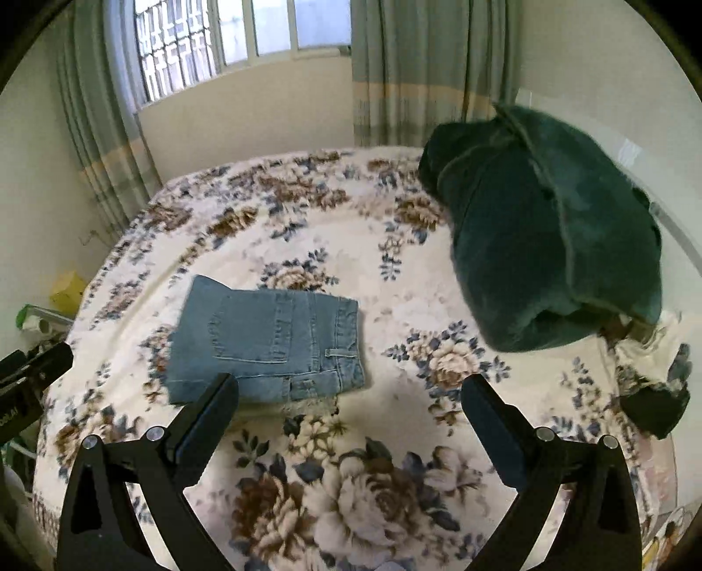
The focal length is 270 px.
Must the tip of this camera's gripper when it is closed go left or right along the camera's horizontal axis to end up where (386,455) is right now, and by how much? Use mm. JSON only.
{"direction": "right", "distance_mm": 57}

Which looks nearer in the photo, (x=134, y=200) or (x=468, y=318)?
(x=468, y=318)

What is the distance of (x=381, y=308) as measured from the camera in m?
0.562

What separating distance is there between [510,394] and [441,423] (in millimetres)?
152

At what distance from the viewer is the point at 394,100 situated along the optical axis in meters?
1.073

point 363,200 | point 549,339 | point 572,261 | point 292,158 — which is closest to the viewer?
point 572,261

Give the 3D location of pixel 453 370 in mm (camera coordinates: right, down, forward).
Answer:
(193, 137, 465)

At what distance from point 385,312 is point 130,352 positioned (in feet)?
2.039

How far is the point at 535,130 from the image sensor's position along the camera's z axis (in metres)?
0.449

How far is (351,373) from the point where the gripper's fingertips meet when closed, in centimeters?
26.0

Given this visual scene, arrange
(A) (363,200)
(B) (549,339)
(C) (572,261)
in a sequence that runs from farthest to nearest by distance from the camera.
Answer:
(A) (363,200), (B) (549,339), (C) (572,261)

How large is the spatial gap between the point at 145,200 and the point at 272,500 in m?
1.897

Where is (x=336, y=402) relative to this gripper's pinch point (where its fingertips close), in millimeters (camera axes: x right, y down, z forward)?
(-24, 143, 307)

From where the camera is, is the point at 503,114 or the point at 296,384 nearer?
the point at 296,384

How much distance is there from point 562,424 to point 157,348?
88.2 cm

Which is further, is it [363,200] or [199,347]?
[363,200]

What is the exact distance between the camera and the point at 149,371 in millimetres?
460

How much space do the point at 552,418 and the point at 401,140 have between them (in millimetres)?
1409

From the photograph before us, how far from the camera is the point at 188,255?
70.8cm

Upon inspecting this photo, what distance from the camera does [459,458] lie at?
360 millimetres

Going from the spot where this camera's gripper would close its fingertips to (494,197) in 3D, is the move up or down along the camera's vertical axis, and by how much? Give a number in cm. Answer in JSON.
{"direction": "up", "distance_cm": 24.0}

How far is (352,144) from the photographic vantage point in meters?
1.361

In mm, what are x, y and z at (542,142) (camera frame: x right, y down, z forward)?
(444, -357, 429)

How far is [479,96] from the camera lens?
39.74 inches

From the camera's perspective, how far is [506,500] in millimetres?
294

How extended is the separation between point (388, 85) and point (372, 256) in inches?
39.79

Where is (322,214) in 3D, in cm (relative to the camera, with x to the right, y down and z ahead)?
(-8.2, -25.0, 78.7)
